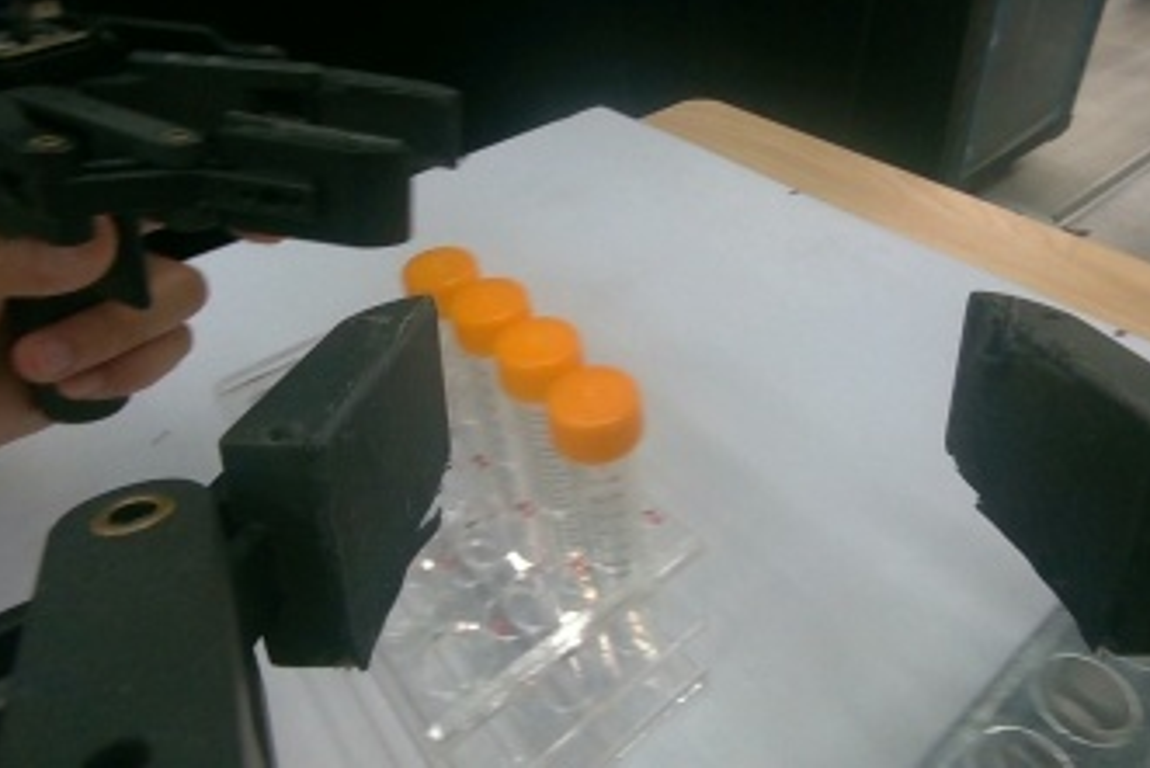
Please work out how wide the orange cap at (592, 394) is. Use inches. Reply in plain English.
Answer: From the image, the width of the orange cap at (592, 394) is estimated at 0.8 in.
